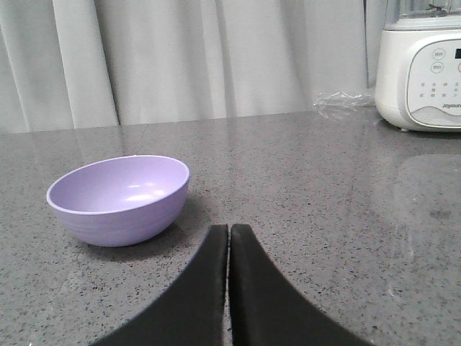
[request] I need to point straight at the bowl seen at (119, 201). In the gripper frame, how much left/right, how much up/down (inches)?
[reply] Left: 4.7 inches / down: 4.4 inches
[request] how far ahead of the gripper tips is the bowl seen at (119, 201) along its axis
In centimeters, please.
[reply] 25.4 centimeters
